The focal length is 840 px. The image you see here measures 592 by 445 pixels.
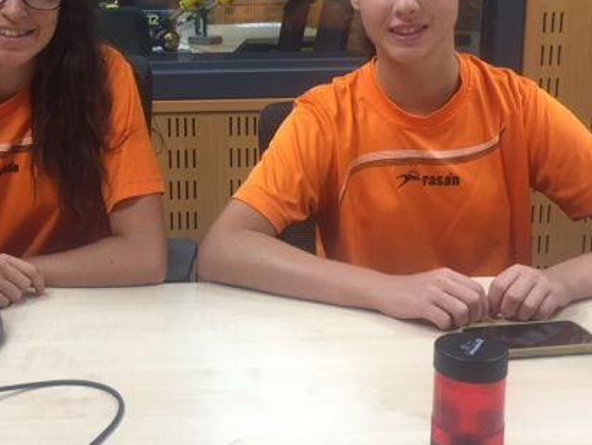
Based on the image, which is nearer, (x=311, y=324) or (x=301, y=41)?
(x=311, y=324)

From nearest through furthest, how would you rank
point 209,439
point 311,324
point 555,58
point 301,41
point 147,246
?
point 209,439
point 311,324
point 147,246
point 555,58
point 301,41

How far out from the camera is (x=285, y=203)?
1.36m

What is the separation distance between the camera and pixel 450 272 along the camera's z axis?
1137mm

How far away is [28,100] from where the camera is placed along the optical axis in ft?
4.61

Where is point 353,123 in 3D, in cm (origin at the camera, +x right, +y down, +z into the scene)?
(10, -17, 144)

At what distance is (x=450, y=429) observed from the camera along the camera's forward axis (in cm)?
66

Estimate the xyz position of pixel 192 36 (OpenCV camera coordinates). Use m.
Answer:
(-0.45, -0.82, 3.62)

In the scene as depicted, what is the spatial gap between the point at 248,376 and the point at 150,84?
804 millimetres

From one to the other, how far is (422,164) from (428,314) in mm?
398

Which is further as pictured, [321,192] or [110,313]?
[321,192]

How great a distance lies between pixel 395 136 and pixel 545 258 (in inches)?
50.1

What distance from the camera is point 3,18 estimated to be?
128 centimetres

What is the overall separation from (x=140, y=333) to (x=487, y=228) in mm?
664

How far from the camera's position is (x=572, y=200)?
1.46 m

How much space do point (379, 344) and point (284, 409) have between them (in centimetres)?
20

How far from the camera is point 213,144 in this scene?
2406mm

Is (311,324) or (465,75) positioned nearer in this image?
(311,324)

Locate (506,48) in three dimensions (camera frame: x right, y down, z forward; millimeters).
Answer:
(582, -488, 2380)

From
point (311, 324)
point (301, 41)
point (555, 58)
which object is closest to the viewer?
point (311, 324)

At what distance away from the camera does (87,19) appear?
4.65 ft

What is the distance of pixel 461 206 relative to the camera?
1.45 metres

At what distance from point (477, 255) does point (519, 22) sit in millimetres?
1104
